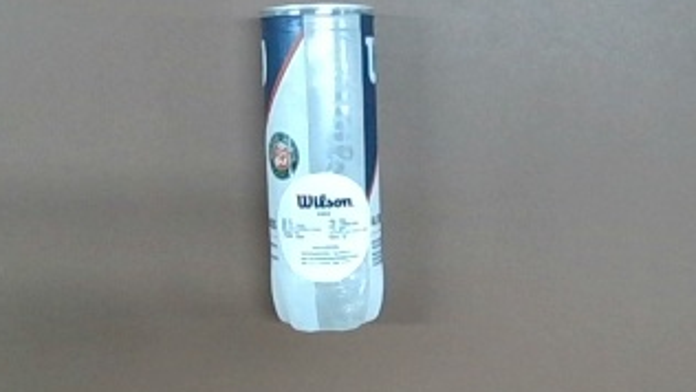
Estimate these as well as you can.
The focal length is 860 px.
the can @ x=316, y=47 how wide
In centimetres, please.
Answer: 7.0 centimetres
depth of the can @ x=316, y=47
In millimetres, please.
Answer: 525 millimetres
